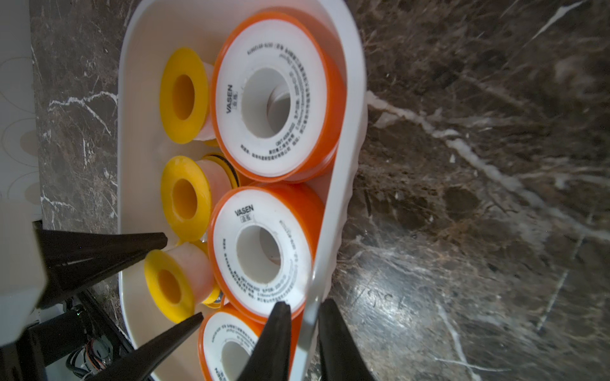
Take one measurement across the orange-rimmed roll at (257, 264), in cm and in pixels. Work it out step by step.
Real size: about 7.4 cm
Edges: (247, 316), (273, 183)
Apparent size = sqrt((273 - 247)^2 + (316 - 183)^2) = 136 px
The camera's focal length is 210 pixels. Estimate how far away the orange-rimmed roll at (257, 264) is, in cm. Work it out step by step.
Distance from the camera = focal length * real size / apparent size = 210 * 7.4 / 136 = 11.4 cm
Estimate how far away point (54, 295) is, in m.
0.135
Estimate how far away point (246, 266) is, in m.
0.124
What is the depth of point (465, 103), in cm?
11.1
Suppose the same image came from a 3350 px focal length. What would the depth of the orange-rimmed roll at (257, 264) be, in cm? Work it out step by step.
Distance from the camera = focal length * real size / apparent size = 3350 * 7.4 / 136 = 182.3 cm
